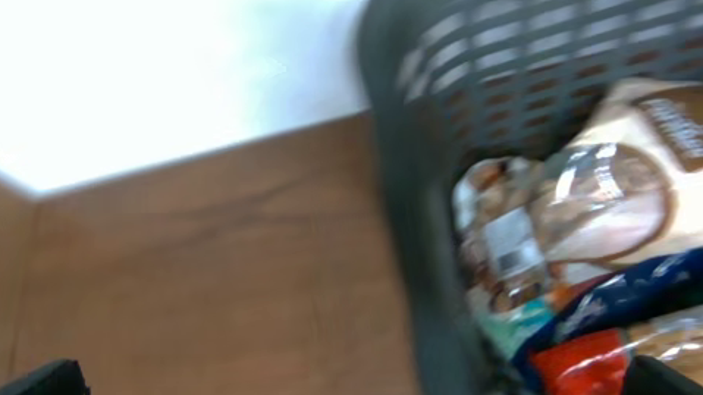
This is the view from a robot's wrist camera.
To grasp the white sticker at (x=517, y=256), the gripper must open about 1.4 in.
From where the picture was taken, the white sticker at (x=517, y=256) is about 14.6 in away.
